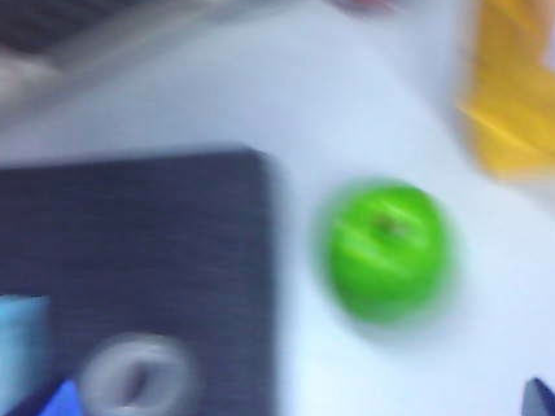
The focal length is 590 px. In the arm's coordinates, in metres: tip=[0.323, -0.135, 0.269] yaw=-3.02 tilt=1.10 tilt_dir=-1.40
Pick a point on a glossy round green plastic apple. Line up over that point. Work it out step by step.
Glossy round green plastic apple: at (387, 242)
Where the gripper would land: below the picture
Offset right in the picture ≈ 0.010 m
Offset up in the picture ≈ 0.107 m
Picture right, in the arm's axes = (cos(yaw), sin(yaw)) = (cos(-3.02), sin(-3.02)) = (-0.993, -0.121)
Picture up, in the arm's axes = (-sin(yaw), cos(yaw)) = (0.121, -0.993)
Move = offset right × picture right + offset up × picture up = 0.010 × (-0.993, -0.121) + 0.107 × (0.121, -0.993) = (0.003, -0.107) m
Target = tip + move = (0.323, -0.135) + (0.003, -0.107) = (0.326, -0.242) m
Distance to move = √(0.003² + (-0.107)²) = 0.107 m
Lined up to begin with (within 0.02 m)? 0.107 ≥ 0.02, so no
